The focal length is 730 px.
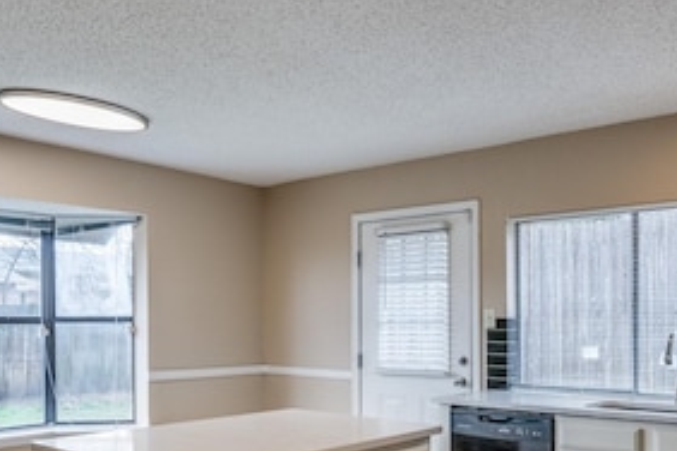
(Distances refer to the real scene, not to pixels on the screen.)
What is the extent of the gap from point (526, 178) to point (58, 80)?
8.78ft

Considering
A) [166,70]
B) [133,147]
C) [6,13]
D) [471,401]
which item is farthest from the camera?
[133,147]

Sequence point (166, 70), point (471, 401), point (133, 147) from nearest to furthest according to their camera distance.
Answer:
1. point (166, 70)
2. point (471, 401)
3. point (133, 147)

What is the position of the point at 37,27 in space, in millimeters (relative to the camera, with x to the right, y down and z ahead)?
(-1145, -739, 2901)

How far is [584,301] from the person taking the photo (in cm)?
421

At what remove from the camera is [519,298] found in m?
4.48

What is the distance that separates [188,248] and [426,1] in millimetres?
3251

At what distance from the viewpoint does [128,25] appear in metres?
2.88

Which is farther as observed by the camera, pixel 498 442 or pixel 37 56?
pixel 498 442

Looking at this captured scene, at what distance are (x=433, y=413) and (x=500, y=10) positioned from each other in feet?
9.39

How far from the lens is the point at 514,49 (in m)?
3.10

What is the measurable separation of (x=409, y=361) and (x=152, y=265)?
193 cm

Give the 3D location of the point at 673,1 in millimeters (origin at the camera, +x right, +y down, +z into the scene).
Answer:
(1172, -771, 2640)

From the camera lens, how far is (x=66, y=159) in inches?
188

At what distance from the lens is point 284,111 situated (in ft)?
13.1

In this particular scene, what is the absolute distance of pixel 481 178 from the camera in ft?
15.4

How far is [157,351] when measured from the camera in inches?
202

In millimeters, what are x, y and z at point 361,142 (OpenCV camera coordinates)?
(146, -499, 4650)

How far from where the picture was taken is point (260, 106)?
3.90 meters

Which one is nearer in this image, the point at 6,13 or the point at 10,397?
the point at 6,13

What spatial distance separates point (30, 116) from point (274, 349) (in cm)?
266

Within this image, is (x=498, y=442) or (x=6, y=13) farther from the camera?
(x=498, y=442)

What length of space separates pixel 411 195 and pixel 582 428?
6.83ft
